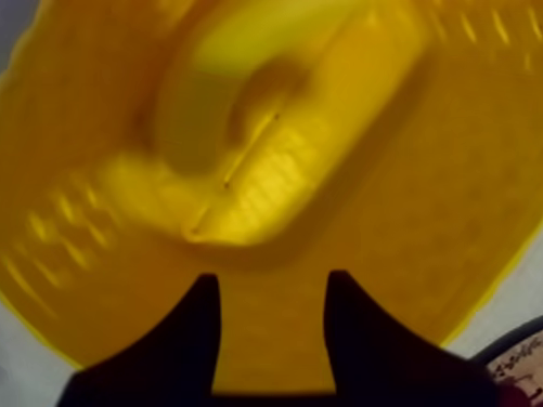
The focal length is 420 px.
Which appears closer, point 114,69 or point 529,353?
point 114,69

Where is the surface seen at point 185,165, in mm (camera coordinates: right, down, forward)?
(-45, -20, 216)

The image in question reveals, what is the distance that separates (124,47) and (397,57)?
145 mm

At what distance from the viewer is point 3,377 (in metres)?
0.261

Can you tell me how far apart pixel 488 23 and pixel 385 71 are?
0.066m

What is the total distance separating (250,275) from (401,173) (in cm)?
9.7

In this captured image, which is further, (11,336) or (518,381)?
(518,381)

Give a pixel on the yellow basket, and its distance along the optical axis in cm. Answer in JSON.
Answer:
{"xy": [511, 162], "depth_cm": 15.6}

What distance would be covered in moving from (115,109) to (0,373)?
23.4 centimetres

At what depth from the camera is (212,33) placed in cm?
19.3

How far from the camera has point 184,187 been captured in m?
0.221

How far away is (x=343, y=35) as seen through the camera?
0.214 m

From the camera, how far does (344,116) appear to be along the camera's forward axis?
0.731 feet

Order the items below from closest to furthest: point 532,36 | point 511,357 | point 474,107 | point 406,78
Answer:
point 532,36 → point 474,107 → point 406,78 → point 511,357

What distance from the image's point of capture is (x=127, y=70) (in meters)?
0.194

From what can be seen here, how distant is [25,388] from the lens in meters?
0.265

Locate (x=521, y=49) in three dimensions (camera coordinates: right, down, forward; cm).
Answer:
(11.3, -7.0, 15.5)

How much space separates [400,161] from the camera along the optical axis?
0.209 metres

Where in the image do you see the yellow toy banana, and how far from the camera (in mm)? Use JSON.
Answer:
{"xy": [261, 123], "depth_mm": 222}
